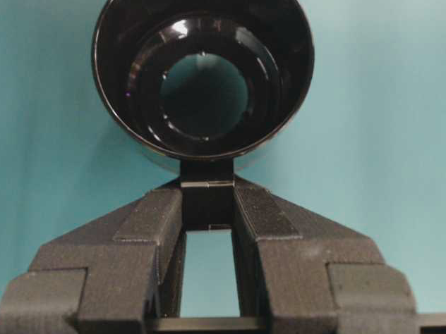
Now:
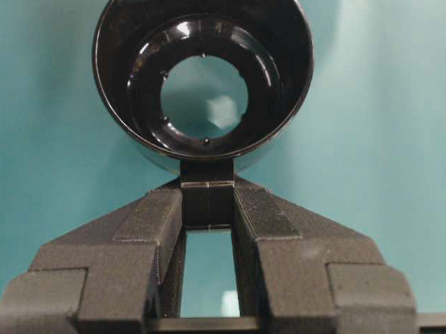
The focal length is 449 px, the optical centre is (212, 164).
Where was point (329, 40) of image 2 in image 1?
out of view
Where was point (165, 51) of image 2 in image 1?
moved
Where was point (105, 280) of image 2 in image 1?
on the gripper
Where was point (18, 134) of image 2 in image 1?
out of view
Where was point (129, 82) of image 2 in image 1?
moved
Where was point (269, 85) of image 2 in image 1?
moved
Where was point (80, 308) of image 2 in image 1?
on the gripper
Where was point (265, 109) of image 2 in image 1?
moved
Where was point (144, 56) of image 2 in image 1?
moved
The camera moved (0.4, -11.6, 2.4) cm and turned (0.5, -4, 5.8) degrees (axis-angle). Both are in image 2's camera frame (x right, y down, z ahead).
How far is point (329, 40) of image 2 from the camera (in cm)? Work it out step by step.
Same point in image 1: out of view, so can't triangulate
Depth by eye ≈ 22.7 cm
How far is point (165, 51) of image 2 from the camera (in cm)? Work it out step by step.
Same point in image 1: it moved, so can't triangulate
Depth by eye ≈ 17.0 cm
